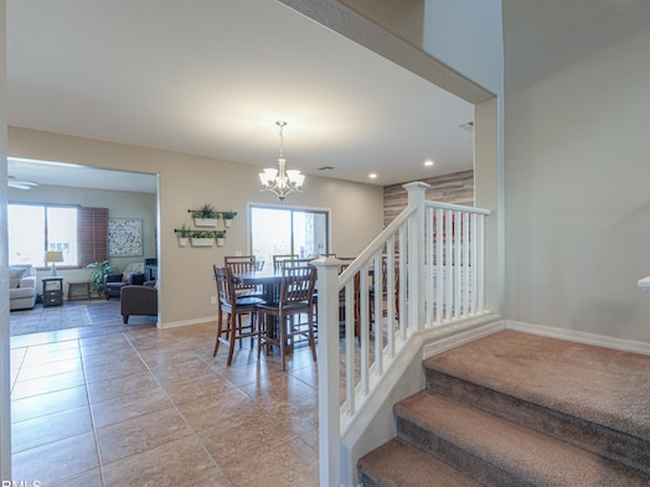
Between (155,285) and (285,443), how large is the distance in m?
4.79

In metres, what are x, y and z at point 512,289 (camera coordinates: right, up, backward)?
(1.55, -0.38, -2.48)

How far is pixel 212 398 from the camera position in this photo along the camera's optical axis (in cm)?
263

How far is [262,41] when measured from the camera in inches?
92.2

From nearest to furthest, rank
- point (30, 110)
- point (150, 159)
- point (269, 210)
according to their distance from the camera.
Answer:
point (30, 110)
point (150, 159)
point (269, 210)

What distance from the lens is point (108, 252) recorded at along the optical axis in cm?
840

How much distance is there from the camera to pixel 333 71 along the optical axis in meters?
2.72

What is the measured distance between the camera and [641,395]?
1326 mm

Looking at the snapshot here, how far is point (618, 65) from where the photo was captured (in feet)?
6.42

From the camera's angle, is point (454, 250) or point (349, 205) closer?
point (454, 250)

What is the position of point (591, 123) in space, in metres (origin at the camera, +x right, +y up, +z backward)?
(1.87, 0.84, -2.07)

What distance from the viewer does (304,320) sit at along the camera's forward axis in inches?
220

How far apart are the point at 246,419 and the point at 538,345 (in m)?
2.12

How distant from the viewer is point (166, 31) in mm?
2265

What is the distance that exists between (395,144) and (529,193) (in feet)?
8.59

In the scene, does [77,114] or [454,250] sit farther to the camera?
[77,114]

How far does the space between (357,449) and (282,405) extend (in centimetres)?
105

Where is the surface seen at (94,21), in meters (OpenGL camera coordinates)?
(-1.48, 1.44, -2.20)

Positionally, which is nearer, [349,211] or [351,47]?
[351,47]

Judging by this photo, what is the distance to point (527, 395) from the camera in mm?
1448

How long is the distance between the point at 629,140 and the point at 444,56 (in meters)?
1.33

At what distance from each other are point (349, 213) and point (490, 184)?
493 centimetres

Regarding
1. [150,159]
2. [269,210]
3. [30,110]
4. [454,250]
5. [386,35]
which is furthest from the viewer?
[269,210]
